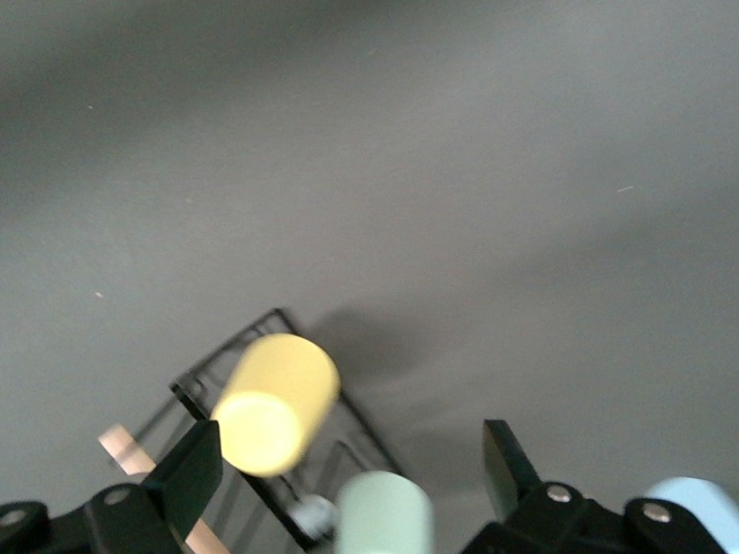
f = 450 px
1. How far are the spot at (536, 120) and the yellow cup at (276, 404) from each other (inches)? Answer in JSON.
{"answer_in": 12.2}
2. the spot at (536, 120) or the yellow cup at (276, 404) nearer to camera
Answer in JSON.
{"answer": "yellow cup at (276, 404)"}
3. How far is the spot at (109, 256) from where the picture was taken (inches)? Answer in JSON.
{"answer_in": 16.0}
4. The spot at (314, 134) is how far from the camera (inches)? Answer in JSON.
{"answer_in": 15.1}
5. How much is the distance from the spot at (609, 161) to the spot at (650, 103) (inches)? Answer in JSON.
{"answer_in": 2.2}
